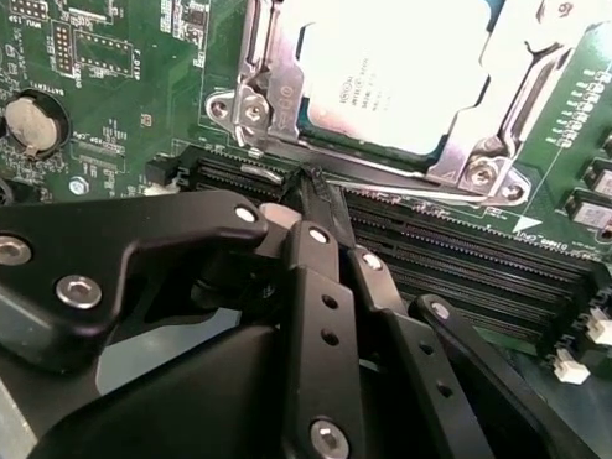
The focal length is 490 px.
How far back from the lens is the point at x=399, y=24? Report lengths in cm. approximately 12.5 centimeters
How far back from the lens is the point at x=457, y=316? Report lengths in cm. approximately 12.8 centimeters
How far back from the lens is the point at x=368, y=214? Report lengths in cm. approximately 16.5 centimeters
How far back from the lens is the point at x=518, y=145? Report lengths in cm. approximately 14.1 centimeters
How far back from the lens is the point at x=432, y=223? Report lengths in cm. approximately 16.4 centimeters
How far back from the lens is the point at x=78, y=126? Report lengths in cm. approximately 17.1 centimeters
